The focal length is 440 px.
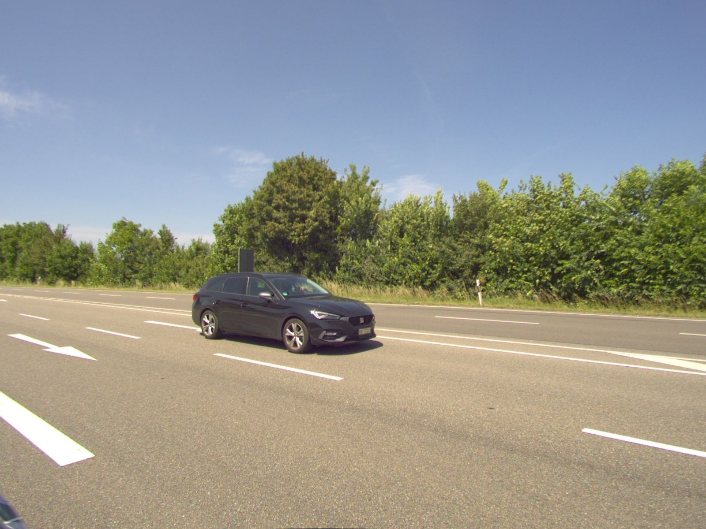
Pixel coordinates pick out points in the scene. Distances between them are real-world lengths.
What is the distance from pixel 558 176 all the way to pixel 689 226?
6.14 metres

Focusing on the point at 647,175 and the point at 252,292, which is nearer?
the point at 252,292

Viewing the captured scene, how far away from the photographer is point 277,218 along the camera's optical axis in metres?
28.4

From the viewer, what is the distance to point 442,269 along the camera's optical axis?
22398 millimetres

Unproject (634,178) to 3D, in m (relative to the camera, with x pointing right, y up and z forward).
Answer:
(11.24, 3.36, 18.36)

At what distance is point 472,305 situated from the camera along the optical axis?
715 inches

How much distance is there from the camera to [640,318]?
44.1 feet

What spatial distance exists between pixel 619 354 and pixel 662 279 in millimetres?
11133

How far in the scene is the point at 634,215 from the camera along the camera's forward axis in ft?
59.7

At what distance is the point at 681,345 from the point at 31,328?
15.5 m

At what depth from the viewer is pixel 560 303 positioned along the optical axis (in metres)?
17.7

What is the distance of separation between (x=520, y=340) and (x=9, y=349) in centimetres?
1027

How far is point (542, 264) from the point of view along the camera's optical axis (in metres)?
19.6

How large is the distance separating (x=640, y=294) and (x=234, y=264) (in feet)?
82.5

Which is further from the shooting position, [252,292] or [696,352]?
[252,292]

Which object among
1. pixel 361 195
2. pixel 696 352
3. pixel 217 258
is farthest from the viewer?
pixel 217 258

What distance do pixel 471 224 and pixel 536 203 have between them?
3.07 m

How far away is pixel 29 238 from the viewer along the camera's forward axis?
198 feet

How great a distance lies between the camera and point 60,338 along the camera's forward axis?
9784mm

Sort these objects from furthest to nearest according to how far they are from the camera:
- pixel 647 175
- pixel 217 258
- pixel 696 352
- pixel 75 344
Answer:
pixel 217 258
pixel 647 175
pixel 75 344
pixel 696 352

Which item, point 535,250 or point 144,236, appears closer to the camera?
point 535,250

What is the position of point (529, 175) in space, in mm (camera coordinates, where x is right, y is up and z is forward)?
(8148, 4007, 20884)

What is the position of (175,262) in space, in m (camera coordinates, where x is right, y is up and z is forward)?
(-16.07, 0.18, 39.01)
